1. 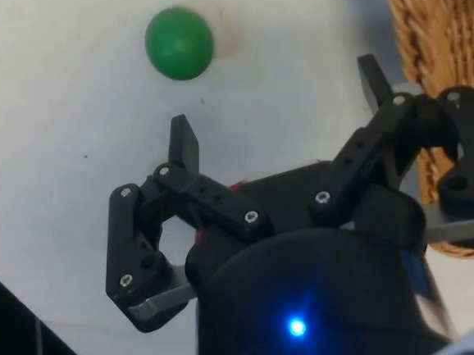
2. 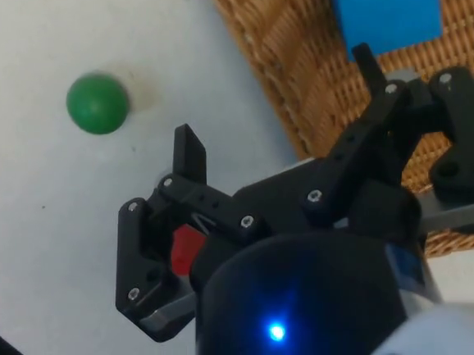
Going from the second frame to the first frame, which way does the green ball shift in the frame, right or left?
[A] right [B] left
[A] right
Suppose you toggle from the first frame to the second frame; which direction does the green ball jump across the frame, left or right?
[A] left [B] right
[A] left
